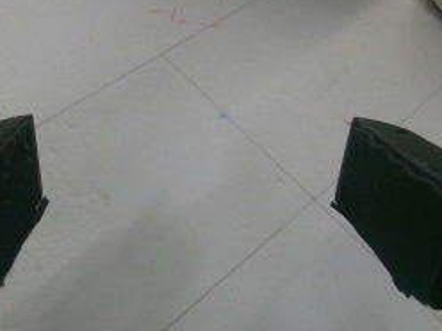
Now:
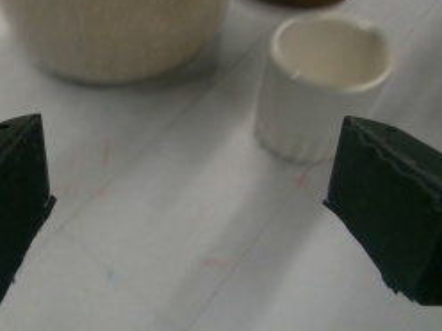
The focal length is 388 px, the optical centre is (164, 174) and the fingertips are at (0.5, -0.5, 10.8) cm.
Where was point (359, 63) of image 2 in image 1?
out of view
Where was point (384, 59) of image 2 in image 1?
out of view
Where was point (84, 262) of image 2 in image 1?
[189, 96]
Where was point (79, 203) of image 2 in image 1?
[186, 33]
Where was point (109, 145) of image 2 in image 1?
out of view
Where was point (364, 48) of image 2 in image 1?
out of view
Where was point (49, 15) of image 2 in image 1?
out of view
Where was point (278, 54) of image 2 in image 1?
out of view
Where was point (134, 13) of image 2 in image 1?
out of view
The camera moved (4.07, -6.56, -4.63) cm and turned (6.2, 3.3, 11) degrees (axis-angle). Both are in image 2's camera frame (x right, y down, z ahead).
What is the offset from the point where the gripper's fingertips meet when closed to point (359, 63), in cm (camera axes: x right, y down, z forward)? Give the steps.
Same point in image 1: out of view, so can't triangulate
Depth ≈ 22.1 cm
Right of the camera = (x - centre x) · depth / focal length = (359 - 164) · 22.1 / 388 = 11.1 cm
Down from the camera = (y - centre y) · depth / focal length = (63 - 174) · 22.1 / 388 = -6.3 cm
Offset = (right, down, depth) - fingertips = (11.1, -6.3, 22.1) - (0.5, -0.5, 10.8) = (10.6, -5.8, 11.3) cm
Between the fingers? no
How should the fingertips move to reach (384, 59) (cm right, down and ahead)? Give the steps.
Same point in image 1: out of view, so can't triangulate
Depth ≈ 20.1 cm
Right of the camera = (x - centre x) · depth / focal length = (384 - 164) · 20.1 / 388 = 11.4 cm
Down from the camera = (y - centre y) · depth / focal length = (59 - 174) · 20.1 / 388 = -6.0 cm
Offset = (right, down, depth) - fingertips = (11.4, -6.0, 20.1) - (0.5, -0.5, 10.8) = (10.9, -5.5, 9.3) cm
Between the fingers? no
